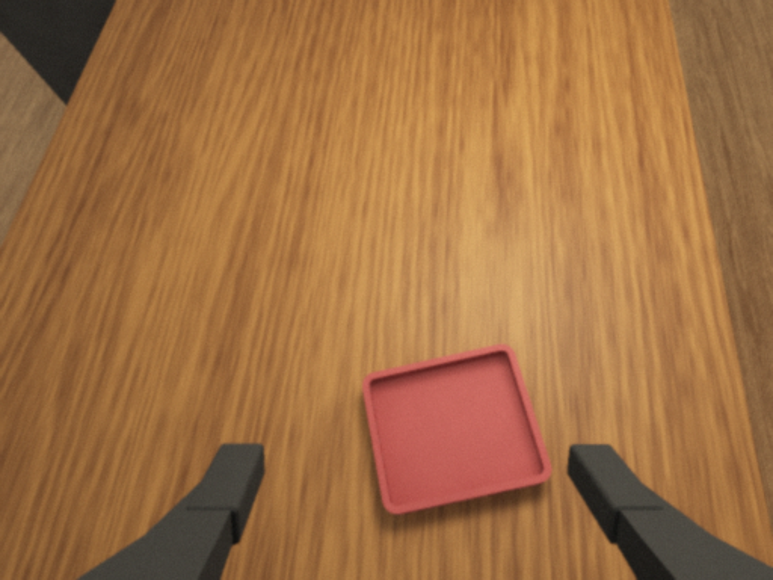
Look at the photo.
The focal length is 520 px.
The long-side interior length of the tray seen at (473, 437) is 13.3 cm.
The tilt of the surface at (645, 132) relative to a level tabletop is 0°.
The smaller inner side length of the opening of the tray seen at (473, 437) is 11.2 cm.
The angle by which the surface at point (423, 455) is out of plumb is 90°.
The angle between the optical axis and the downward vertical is 26°.
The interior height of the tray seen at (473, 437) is 1.6 cm.
